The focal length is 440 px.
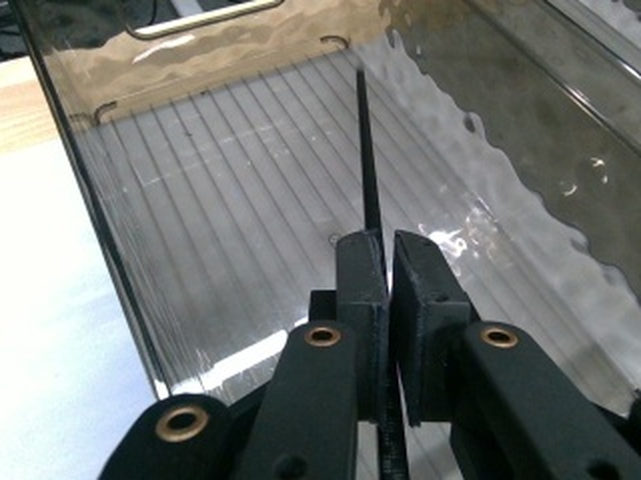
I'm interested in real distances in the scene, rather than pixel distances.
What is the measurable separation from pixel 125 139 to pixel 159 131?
0.054ft

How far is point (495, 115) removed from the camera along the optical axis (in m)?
0.179

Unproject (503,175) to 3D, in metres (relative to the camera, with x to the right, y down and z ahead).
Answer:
(0.082, -0.029, 0.189)

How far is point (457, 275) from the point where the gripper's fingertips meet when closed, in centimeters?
9.0

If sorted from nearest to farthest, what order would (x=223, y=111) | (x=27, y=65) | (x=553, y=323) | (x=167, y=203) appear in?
(x=553, y=323)
(x=167, y=203)
(x=223, y=111)
(x=27, y=65)

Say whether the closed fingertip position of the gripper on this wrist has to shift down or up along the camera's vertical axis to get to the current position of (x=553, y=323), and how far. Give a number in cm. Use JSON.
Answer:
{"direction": "down", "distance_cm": 2.8}

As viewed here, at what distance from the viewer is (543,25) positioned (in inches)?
6.84

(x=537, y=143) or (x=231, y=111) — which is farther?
(x=231, y=111)

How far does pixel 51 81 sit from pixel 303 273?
4.38 inches

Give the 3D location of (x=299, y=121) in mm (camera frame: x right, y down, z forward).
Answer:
(-11, -63, 230)

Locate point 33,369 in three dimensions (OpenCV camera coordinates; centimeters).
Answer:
(-10.7, 4.8, 16.7)

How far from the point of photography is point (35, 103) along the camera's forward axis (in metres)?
0.242

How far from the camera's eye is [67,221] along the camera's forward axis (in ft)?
0.648

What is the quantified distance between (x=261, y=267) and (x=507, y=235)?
0.115 m

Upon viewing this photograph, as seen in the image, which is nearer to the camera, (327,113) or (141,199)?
(141,199)

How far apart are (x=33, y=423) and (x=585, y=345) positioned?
0.707ft

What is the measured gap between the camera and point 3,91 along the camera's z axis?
0.247m

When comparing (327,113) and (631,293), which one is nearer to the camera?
(631,293)

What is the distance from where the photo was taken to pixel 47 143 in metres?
0.217

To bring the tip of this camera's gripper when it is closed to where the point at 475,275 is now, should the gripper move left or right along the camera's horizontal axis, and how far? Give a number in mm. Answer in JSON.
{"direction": "right", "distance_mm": 54}

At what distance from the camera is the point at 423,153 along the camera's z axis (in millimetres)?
223

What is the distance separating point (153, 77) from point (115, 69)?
18mm

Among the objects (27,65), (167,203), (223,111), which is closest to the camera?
(167,203)

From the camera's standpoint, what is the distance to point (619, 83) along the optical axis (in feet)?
0.510

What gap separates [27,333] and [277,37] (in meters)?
0.185

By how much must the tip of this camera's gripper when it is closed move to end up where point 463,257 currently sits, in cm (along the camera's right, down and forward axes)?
(4.9, 0.0, 8.2)

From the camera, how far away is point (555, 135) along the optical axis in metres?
0.156
